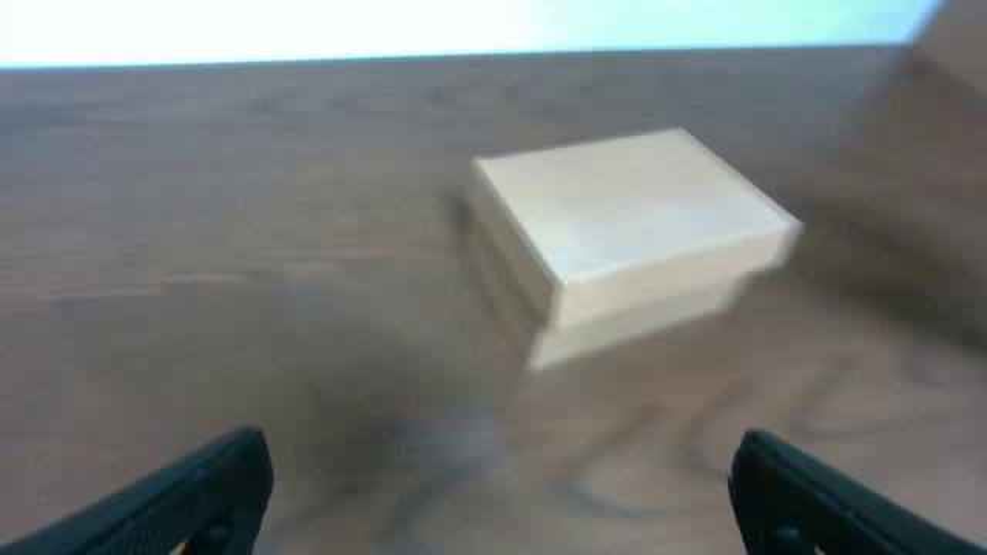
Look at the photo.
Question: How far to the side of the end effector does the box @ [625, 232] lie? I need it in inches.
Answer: 3.3 in right

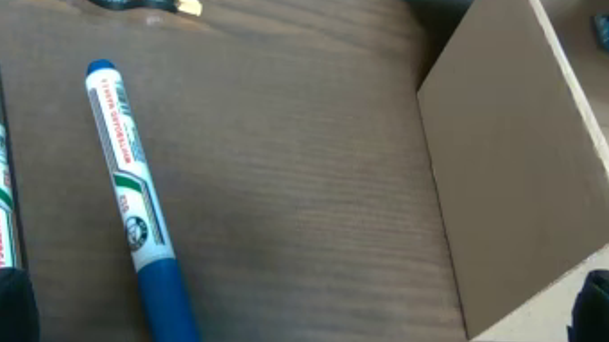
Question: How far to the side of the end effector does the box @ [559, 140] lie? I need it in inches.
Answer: 3.6 in right

